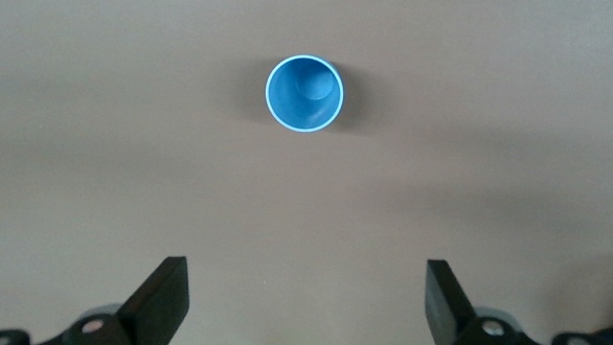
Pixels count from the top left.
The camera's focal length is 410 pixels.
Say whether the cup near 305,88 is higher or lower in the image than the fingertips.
Higher.

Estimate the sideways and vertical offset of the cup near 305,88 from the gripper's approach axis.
0.025m left, then 0.061m up.

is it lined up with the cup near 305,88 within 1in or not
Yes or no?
No

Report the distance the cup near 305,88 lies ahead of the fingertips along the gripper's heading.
0.355m forward.

